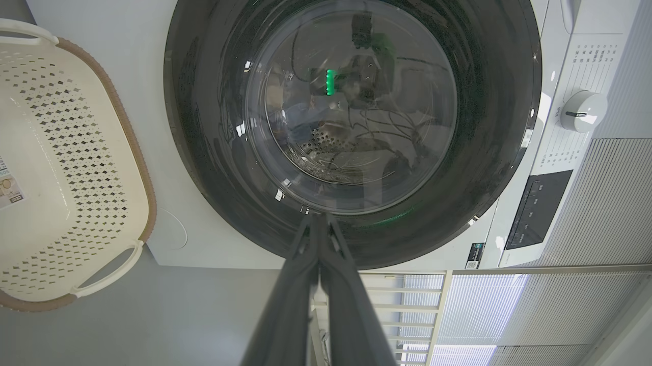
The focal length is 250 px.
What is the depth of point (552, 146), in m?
0.330
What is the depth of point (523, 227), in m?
0.392
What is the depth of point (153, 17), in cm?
30.2
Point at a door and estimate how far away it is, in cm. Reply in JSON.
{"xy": [483, 152], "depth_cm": 31.4}
